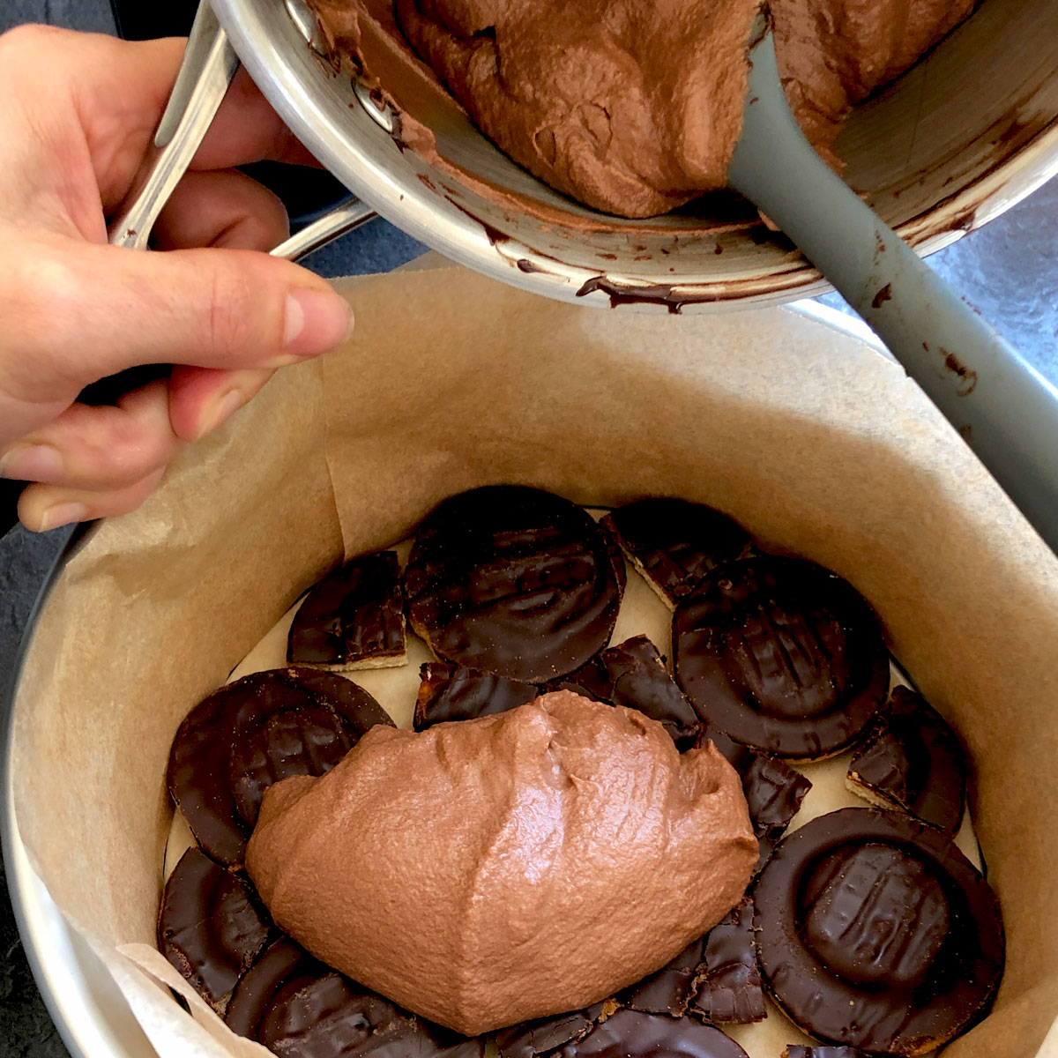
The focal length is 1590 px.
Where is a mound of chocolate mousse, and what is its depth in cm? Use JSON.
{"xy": [504, 860], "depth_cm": 31.5}
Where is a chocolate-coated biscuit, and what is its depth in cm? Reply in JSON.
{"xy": [878, 933], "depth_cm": 33.9}
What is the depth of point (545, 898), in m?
0.315
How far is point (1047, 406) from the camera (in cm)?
26.0
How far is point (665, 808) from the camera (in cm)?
33.0
